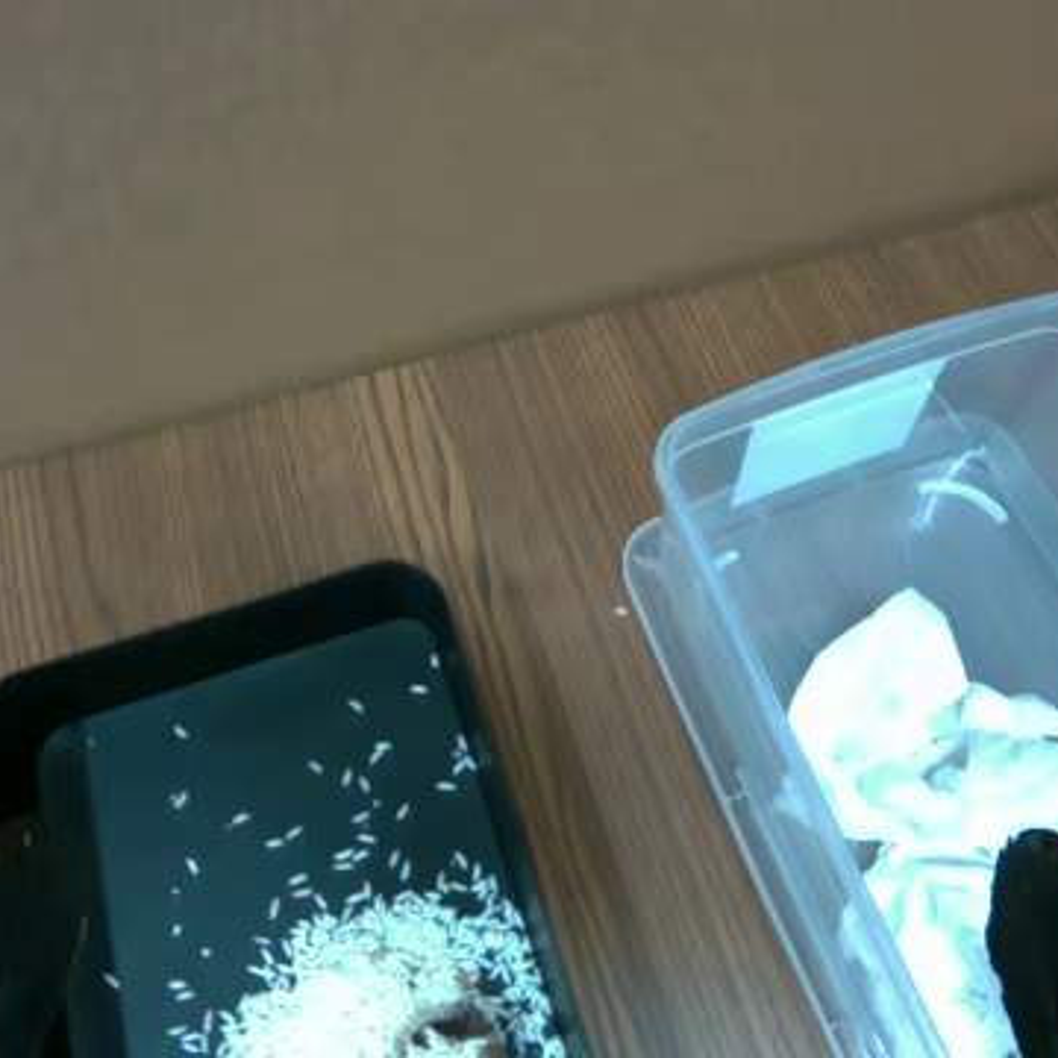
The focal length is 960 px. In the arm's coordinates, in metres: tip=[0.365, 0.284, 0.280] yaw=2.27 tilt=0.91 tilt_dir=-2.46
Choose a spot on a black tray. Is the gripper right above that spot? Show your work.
Black tray: at (233, 686)
Where the gripper would land: (520, 958)
Offset right in the picture ≈ -0.122 m
Offset up in the picture ≈ 0.104 m
Picture right, in the arm's axes = (cos(yaw), sin(yaw)) = (cos(2.27), sin(2.27)) = (-0.644, 0.765)
Picture up, in the arm's axes = (-sin(yaw), cos(yaw)) = (-0.765, -0.644)
Move = offset right × picture right + offset up × picture up = -0.122 × (-0.644, 0.765) + 0.104 × (-0.765, -0.644) = (-0.001, -0.160) m
Goal = tip + move = (0.365, 0.284) + (-0.001, -0.160) = (0.364, 0.124) m
Distance to move = √((-0.001)² + (-0.160)²) = 0.160 m
Lined up (within 0.02 m)? 0.160 ≥ 0.02, so no
